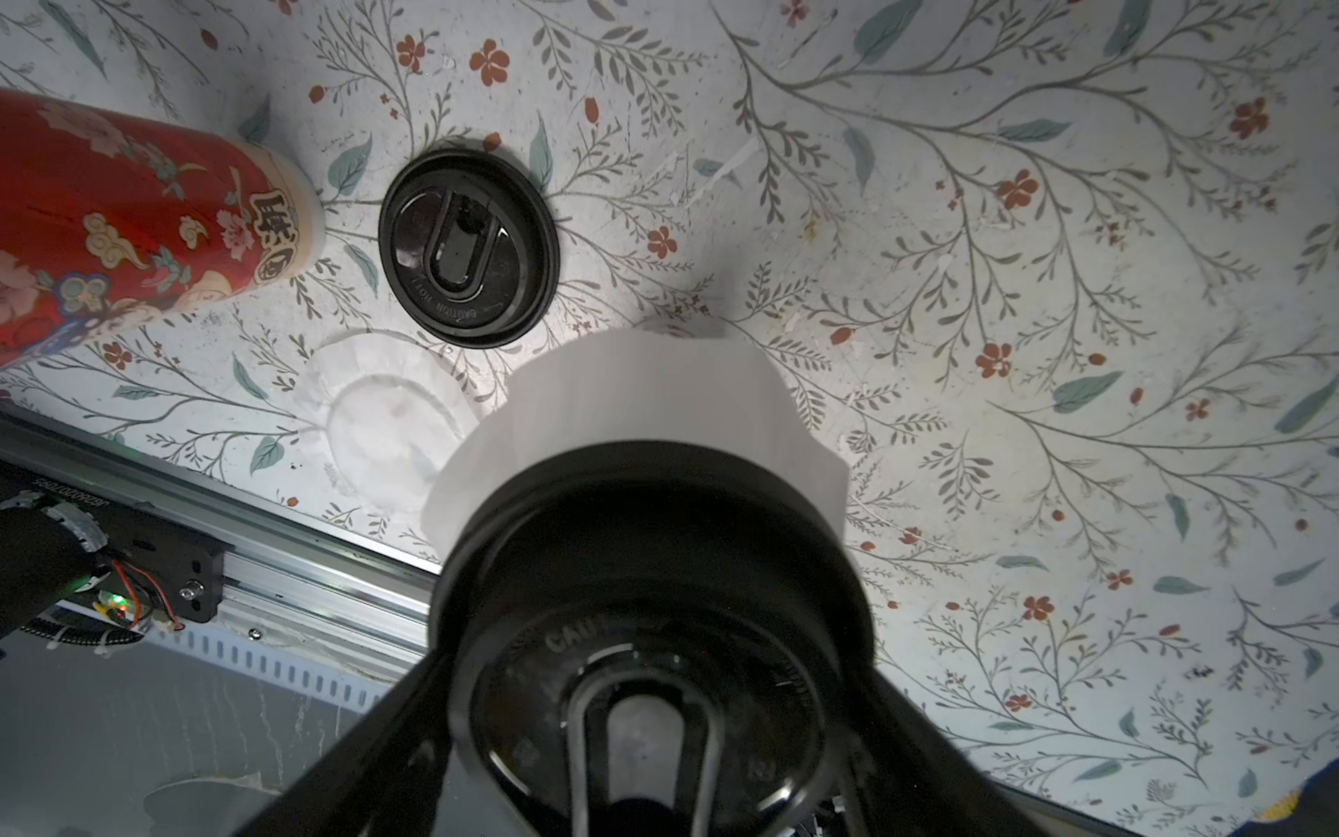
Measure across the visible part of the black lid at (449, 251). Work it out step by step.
Physical size: about 8.4 cm
Edge pixels: (382, 261), (557, 236)
Apparent size = sqrt((557 - 382)^2 + (261 - 236)^2) = 177 px
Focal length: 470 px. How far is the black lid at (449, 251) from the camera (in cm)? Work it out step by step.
Depth = focal length * physical size / apparent size = 470 * 8.4 / 177 = 22.3 cm
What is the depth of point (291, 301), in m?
0.255
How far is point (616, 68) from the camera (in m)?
0.208
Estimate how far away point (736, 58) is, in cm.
20.4
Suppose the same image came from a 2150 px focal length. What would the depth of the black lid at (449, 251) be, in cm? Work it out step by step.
Depth = focal length * physical size / apparent size = 2150 * 8.4 / 177 = 102.0 cm
